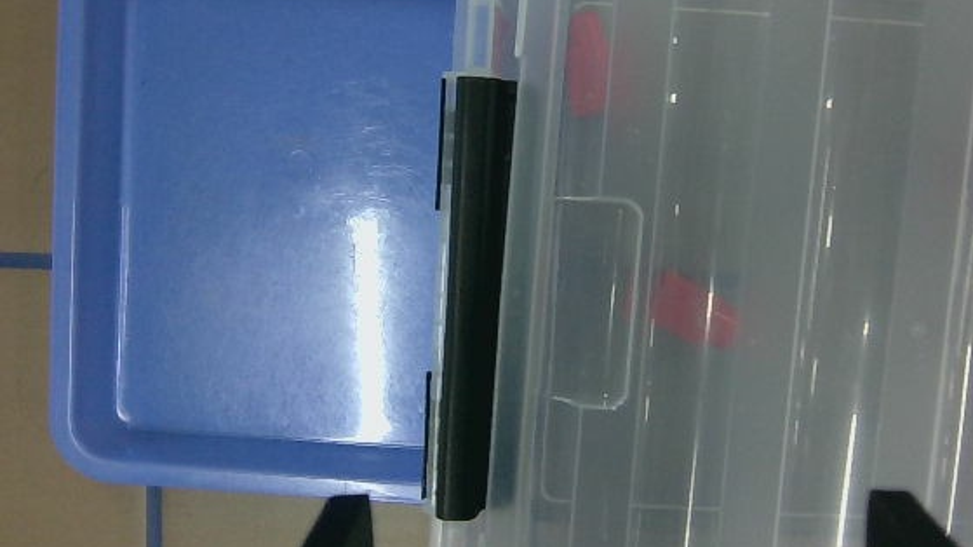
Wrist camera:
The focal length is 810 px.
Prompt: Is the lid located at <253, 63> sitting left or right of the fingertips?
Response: left

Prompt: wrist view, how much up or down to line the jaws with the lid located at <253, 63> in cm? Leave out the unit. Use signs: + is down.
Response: -11

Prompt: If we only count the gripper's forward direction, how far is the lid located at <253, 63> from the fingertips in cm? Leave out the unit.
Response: 34

